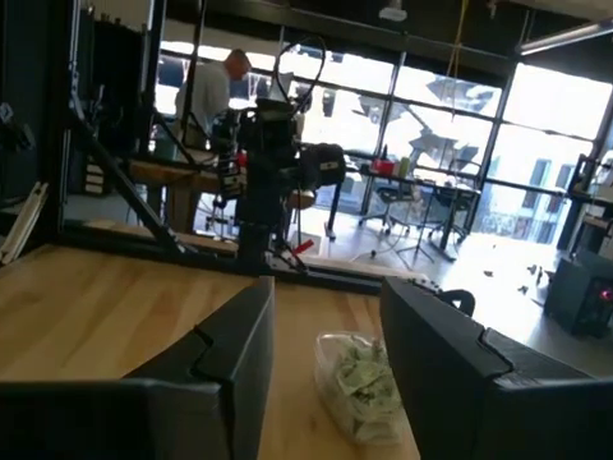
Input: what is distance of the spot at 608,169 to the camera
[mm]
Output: 3567
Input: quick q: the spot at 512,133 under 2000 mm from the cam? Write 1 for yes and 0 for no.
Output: 0
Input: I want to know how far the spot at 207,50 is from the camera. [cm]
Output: 415.3
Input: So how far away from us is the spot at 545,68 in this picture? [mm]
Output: 4392
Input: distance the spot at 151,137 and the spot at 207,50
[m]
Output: 2.453
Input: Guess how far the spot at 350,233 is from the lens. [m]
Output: 4.228
